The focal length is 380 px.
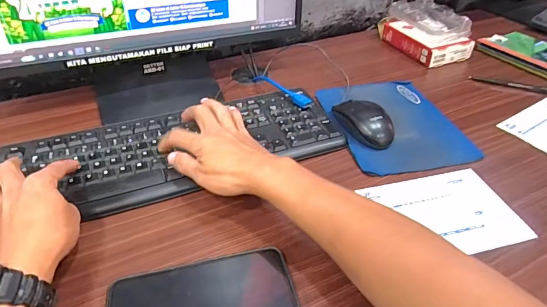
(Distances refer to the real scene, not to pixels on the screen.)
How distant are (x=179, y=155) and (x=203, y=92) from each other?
0.711 feet

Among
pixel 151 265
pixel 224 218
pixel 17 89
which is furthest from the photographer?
pixel 17 89

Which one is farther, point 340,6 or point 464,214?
point 340,6

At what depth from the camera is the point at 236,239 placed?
1.359ft

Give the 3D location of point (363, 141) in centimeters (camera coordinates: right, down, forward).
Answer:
(12.3, -1.8, 52.7)

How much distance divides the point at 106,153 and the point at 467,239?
429 mm

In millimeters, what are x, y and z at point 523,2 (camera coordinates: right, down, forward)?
(664, -404, 990)

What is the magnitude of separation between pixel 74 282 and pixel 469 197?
1.427ft

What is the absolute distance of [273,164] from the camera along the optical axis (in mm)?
384

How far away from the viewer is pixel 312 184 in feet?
1.17

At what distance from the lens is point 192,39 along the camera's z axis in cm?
58.1

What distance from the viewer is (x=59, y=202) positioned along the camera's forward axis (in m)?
0.36

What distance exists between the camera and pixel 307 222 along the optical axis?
35.0 centimetres

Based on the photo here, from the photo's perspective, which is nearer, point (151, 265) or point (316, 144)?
point (151, 265)

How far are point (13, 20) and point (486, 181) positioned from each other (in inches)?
24.99

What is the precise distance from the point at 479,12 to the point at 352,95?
23.59 inches

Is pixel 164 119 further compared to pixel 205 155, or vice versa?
pixel 164 119

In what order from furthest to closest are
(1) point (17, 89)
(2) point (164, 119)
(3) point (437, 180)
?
1. (1) point (17, 89)
2. (2) point (164, 119)
3. (3) point (437, 180)

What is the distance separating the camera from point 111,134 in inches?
20.06

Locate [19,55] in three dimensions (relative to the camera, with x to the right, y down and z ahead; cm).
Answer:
(-34.6, -13.4, 49.9)

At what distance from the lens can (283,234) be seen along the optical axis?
16.29 inches

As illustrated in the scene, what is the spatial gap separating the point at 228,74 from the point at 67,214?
38.8 cm

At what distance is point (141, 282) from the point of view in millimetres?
348
